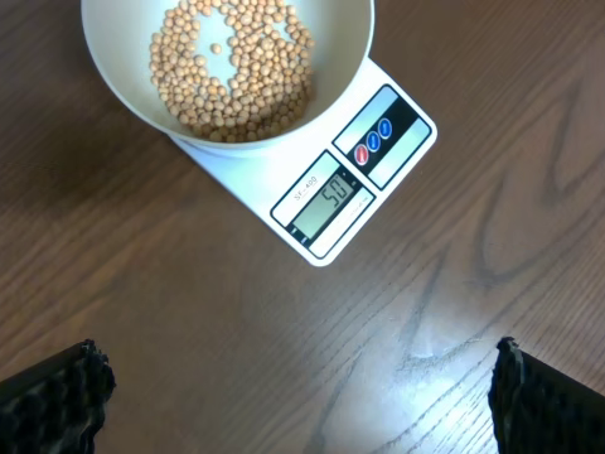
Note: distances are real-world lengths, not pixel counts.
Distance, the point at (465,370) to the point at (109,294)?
Measured point to point, the point at (465,370) and the point at (109,294) are 29.1 cm apart.

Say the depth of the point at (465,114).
Looking through the camera, the point at (465,114) is about 35.1 cm away.

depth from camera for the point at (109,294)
The camera sees the point at (109,294) at a depth of 31.4 cm.

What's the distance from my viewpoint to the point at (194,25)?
From where the picture was taken, the point at (194,25) is about 29.0 cm away.

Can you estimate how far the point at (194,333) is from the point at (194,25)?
The estimated distance from the point at (194,333) to the point at (194,25) is 22.7 cm.

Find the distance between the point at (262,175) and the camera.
The camera is separated from the point at (262,175) by 30.8 cm.

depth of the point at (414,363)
From the lens, the point at (414,363) is about 33.1 cm away.

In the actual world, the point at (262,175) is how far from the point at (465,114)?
Between the point at (262,175) and the point at (465,114), the distance is 18.5 cm.

